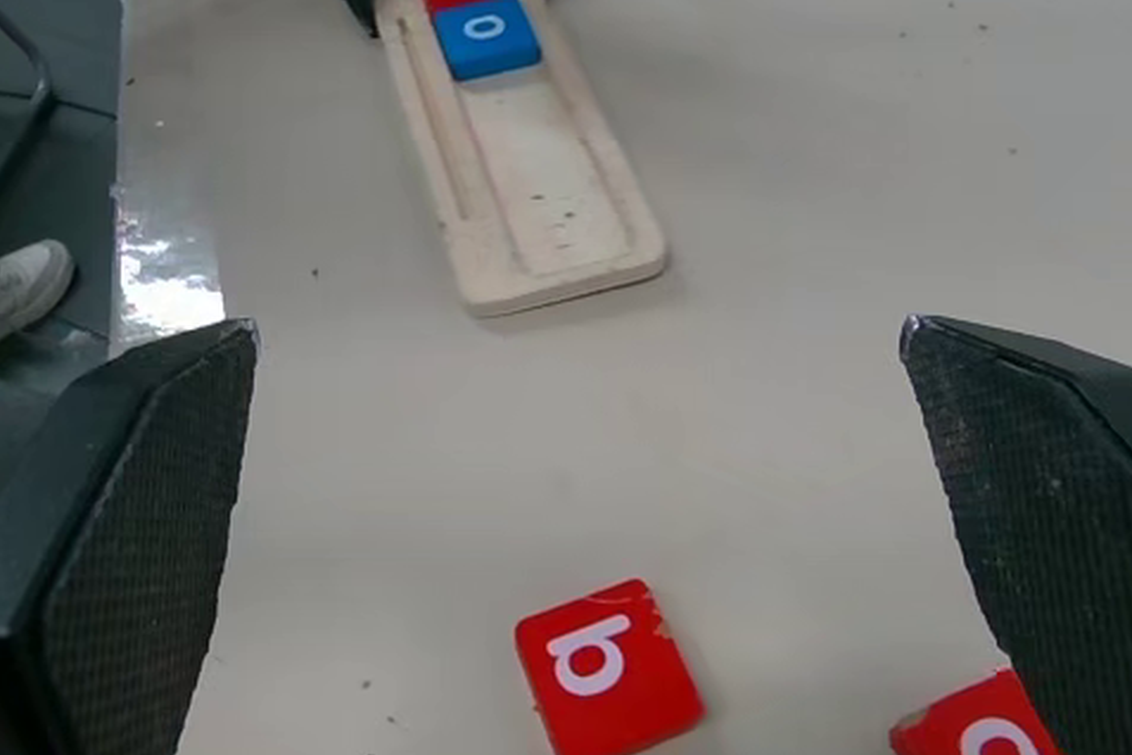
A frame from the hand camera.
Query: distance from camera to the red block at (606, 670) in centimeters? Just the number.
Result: 18.2
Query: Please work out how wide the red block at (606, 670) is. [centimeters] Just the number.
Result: 2.9
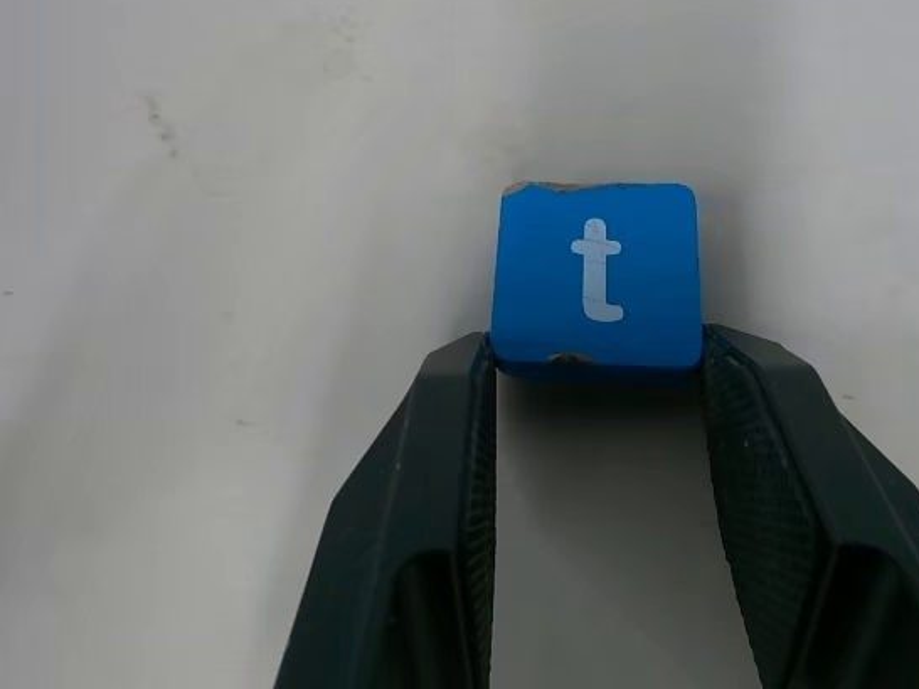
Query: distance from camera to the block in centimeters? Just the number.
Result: 9.3
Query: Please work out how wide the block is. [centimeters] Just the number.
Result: 2.8
